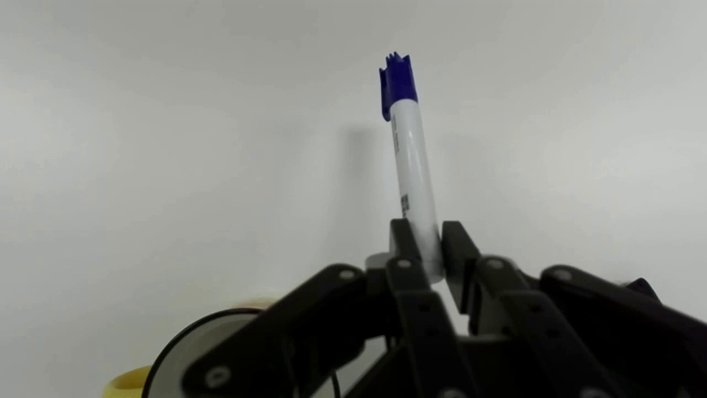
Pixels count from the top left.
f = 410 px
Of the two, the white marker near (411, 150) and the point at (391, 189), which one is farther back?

I think the point at (391, 189).

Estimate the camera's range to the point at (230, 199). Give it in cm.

Close to 28.6 cm.

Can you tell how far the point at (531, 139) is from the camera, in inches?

About 12.4 in.

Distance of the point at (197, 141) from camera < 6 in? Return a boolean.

False

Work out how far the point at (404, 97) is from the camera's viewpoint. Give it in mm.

About 202 mm.

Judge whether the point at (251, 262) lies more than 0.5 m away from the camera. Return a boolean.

False

